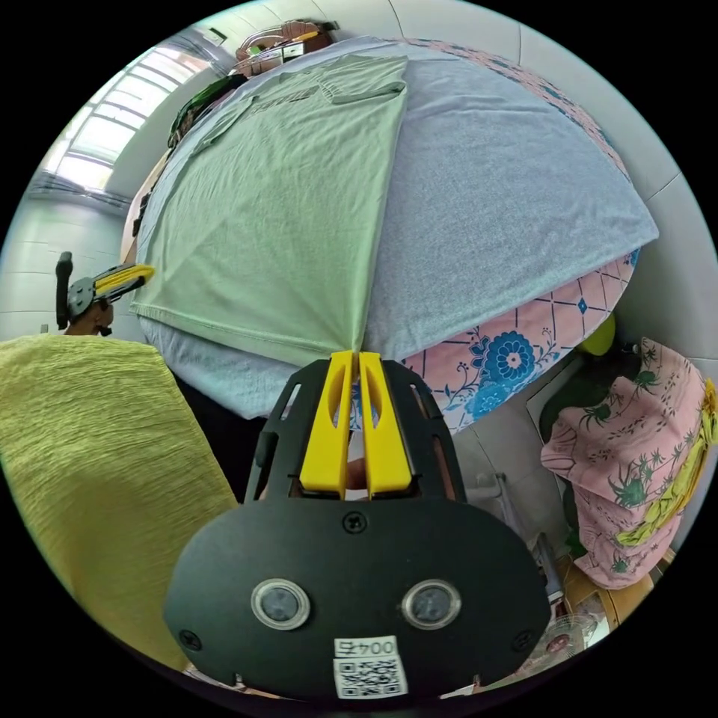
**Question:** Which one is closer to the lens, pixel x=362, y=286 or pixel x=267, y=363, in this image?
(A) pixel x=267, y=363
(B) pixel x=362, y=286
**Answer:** (B) pixel x=362, y=286

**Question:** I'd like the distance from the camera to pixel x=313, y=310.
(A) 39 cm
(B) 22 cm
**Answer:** (B) 22 cm

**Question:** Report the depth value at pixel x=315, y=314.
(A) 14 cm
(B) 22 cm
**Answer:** (B) 22 cm

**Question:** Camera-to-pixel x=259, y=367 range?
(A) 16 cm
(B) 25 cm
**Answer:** (B) 25 cm

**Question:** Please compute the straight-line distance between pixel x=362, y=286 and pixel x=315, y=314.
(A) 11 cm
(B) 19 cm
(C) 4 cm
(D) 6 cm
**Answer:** (D) 6 cm

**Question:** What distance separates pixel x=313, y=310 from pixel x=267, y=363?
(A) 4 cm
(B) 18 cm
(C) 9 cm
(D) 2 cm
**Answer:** (C) 9 cm

